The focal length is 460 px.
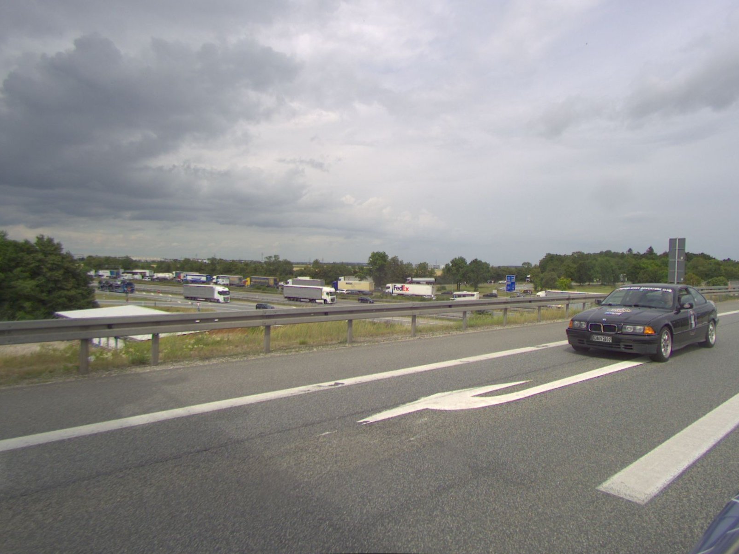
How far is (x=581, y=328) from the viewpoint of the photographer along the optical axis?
871 cm

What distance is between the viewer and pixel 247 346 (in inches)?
401

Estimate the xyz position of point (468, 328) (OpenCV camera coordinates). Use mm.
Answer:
(2733, 1363, 12627)

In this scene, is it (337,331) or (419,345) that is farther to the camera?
(337,331)

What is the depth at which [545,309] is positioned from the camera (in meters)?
17.0

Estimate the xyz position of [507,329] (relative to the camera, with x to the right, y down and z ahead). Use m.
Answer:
(3.66, 1.33, 12.05)

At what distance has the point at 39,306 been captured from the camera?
7401 centimetres

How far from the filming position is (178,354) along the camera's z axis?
8.63m

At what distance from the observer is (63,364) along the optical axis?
26.8 feet

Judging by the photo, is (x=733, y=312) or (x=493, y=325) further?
(x=733, y=312)

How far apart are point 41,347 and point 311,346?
17.7ft

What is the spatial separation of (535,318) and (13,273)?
277ft

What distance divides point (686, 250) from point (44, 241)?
297 feet

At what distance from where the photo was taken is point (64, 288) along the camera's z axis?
78976 mm

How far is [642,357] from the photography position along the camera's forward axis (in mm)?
8156

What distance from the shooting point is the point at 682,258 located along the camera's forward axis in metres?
26.7

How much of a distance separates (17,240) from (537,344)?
3608 inches

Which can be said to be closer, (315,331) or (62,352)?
(62,352)

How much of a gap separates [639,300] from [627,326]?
2.44 meters

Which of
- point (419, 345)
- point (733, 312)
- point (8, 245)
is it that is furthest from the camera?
point (8, 245)

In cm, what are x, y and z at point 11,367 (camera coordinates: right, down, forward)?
(-619, 150, 806)

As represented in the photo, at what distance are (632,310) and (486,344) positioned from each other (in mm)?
2757

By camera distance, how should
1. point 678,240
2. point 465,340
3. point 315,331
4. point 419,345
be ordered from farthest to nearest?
point 678,240
point 315,331
point 465,340
point 419,345
